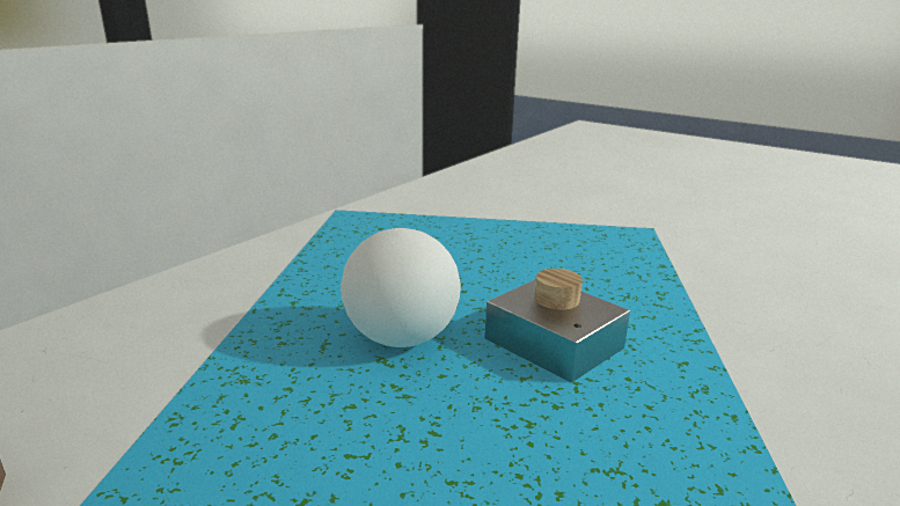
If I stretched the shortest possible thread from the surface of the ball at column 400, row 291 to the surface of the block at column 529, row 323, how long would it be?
Approx. 1.6 cm

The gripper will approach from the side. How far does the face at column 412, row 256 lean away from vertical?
Approx. 54°

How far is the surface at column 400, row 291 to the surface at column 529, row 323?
Approx. 7.4 cm

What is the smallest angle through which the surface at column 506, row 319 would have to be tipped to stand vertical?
Approx. 1°

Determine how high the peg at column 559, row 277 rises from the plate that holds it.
Approx. 1.4 cm

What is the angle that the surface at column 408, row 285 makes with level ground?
Approx. 63°

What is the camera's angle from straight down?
Approx. 67°

